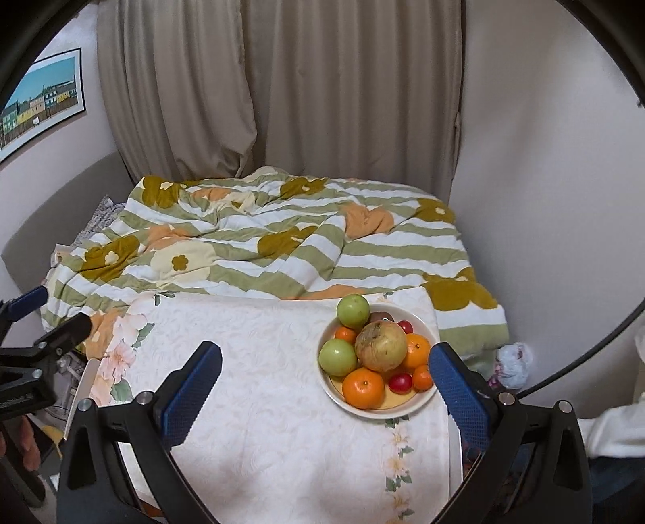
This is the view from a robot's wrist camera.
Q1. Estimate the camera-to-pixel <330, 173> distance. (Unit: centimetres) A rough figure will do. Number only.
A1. 141

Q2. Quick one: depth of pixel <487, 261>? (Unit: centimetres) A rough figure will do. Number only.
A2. 89

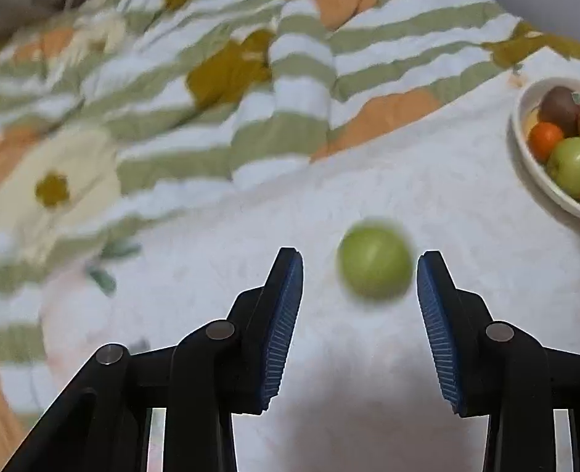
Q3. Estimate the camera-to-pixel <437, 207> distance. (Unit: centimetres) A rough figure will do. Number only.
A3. 30

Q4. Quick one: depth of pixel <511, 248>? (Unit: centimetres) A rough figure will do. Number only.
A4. 27

